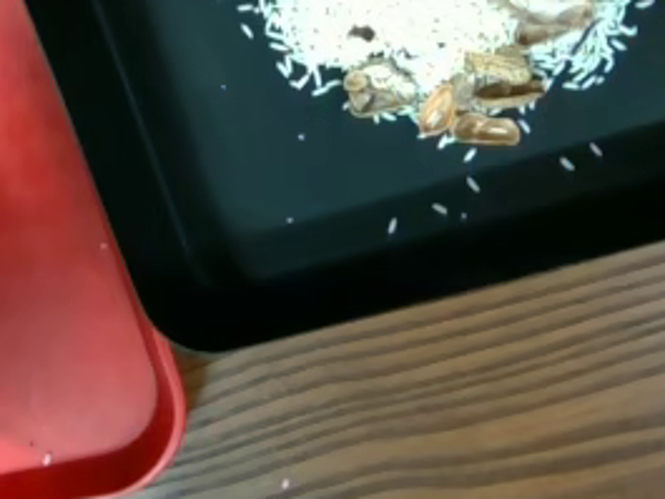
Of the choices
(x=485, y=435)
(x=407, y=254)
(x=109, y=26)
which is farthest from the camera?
(x=485, y=435)

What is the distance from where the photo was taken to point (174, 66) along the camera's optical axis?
0.297 meters

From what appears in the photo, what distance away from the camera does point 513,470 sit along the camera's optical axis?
35.0cm

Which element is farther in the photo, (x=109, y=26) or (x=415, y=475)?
(x=415, y=475)

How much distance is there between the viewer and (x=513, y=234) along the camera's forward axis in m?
0.307

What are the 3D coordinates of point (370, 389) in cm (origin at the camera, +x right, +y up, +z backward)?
(1.5, -5.7, -34.1)

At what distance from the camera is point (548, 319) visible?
1.069 feet

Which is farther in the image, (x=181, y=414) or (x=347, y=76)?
(x=181, y=414)

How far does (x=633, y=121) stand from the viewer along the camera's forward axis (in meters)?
0.295

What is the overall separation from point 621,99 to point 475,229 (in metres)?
0.070

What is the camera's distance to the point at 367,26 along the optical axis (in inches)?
11.24

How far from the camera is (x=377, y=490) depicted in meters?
0.357

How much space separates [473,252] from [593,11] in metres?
0.096

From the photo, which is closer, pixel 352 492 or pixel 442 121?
pixel 442 121

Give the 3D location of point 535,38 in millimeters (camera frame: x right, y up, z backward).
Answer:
(71, 74, -283)

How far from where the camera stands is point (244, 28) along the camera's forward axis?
0.290m

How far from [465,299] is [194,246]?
108mm

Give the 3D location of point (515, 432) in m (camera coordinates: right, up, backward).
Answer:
(0.074, -0.074, -0.344)

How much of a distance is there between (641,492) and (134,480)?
0.210 metres

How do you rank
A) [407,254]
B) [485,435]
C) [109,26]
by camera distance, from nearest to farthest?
[109,26], [407,254], [485,435]

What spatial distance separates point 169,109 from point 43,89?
0.162ft

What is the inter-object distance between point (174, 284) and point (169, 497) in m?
0.109

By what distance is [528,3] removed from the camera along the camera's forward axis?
0.914 ft
